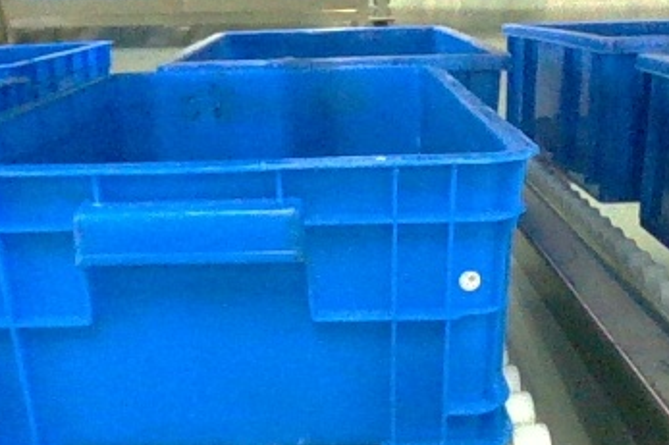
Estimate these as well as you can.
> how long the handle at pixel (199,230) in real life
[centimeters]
10.3 cm.
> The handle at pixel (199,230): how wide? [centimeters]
2.8 cm.
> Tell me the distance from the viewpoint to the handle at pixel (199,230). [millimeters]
348 mm.
